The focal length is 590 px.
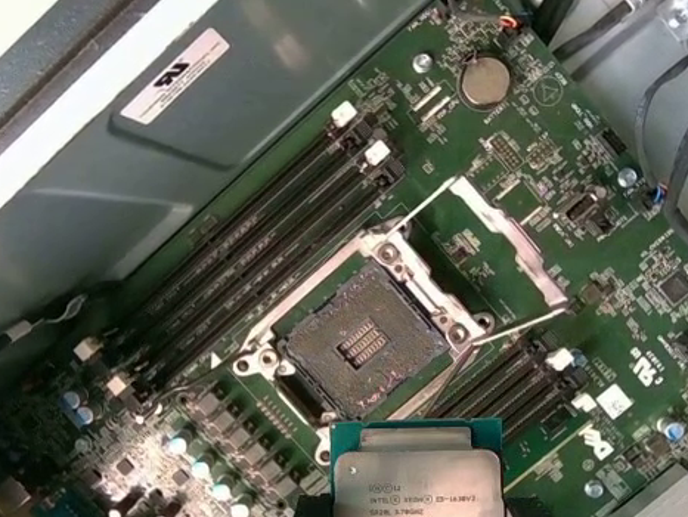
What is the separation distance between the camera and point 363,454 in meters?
0.14

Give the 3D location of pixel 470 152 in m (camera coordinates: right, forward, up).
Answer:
(0.055, 0.251, 0.045)

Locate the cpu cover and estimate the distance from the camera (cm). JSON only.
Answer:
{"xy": [529, 259], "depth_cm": 25.0}

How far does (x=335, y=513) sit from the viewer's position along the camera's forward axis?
14.0 cm

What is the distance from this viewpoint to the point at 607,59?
0.846 feet

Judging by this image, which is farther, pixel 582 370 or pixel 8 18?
pixel 8 18

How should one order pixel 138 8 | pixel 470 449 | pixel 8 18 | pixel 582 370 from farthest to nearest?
pixel 8 18, pixel 582 370, pixel 470 449, pixel 138 8

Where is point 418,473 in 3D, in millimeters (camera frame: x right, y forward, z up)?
(18, 141, -53)

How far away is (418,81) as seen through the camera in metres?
0.25

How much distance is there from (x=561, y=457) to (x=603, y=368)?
0.04 m

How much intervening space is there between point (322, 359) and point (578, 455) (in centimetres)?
12.4

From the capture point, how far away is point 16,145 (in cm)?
11.3

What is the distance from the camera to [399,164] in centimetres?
24.9

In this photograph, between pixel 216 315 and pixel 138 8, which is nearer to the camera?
pixel 138 8

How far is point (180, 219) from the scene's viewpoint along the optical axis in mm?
259

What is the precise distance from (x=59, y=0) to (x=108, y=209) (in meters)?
0.09

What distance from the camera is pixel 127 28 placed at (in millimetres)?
110

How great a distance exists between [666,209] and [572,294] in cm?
5.2
